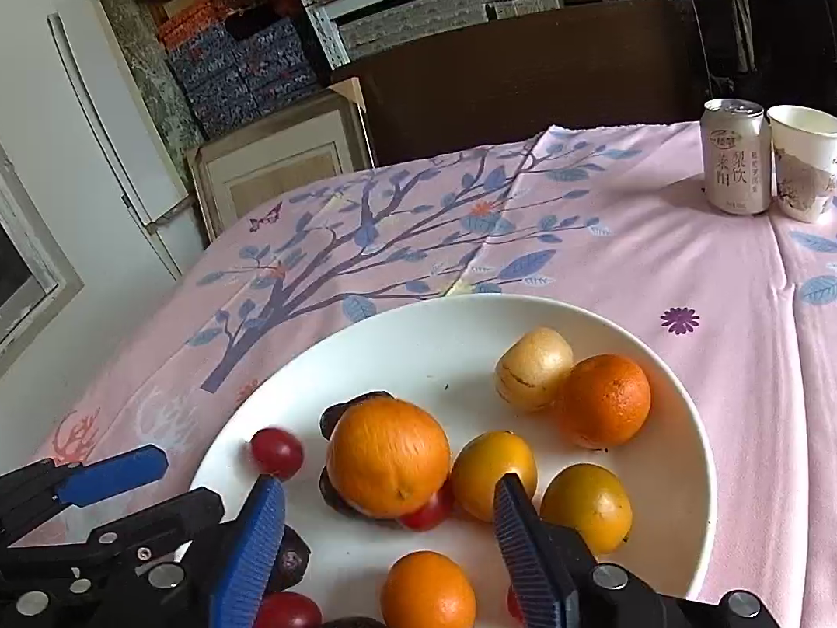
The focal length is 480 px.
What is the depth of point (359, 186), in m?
0.605
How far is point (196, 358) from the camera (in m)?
0.428
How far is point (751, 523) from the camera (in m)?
0.156
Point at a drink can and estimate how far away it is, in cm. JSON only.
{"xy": [734, 156], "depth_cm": 28.1}
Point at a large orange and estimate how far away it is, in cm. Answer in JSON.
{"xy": [388, 455], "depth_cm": 17.0}
